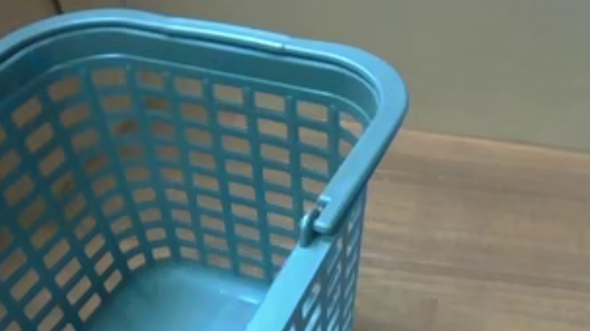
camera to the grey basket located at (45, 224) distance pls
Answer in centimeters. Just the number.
56.7
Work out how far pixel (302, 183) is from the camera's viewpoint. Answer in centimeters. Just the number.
52.9
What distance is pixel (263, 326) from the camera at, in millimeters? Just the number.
269
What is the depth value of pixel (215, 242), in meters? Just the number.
0.626
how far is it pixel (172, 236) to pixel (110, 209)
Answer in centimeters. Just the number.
6.6
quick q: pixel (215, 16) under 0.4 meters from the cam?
no
